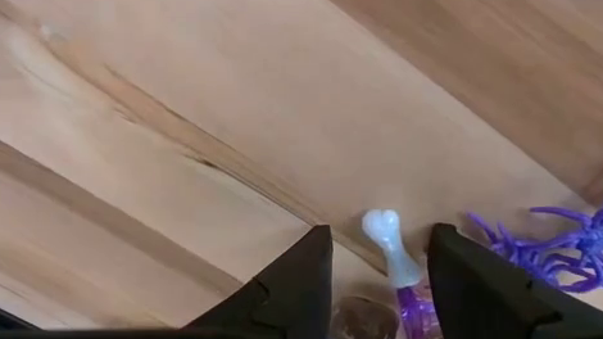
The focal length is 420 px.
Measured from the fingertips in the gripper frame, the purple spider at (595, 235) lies 2 inches right, 0 inches up and 1 inch back.
